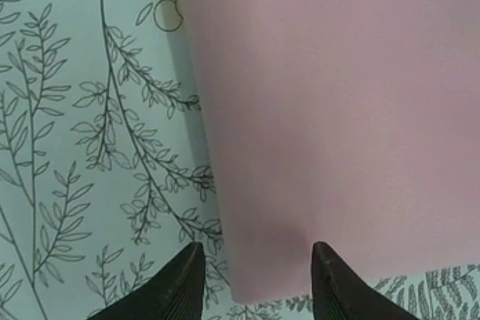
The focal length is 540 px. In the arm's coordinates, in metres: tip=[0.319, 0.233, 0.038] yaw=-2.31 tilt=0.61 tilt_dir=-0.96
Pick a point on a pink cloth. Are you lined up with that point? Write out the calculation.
Pink cloth: pixel (446, 39)
Where the gripper would land, going straight down: (245, 223)
Gap right in the picture: about 0.061 m
Gap up in the picture: about 0.057 m
Picture right, in the arm's axes = (cos(yaw), sin(yaw)) = (cos(-2.31), sin(-2.31)) = (-0.674, -0.739)
Picture up, in the arm's axes = (-sin(yaw), cos(yaw)) = (0.739, -0.674)
Move = gap right * picture right + gap up * picture up = 0.061 * (-0.674, -0.739) + 0.057 * (0.739, -0.674) = (0.001, -0.083) m
New position = tip + move = (0.319, 0.233) + (0.001, -0.083) = (0.320, 0.150) m
Distance to move = sqrt(0.001^2 + (-0.083)^2) = 0.083 m
Lined up (within 0.02 m)? 0.083 >= 0.02, so no
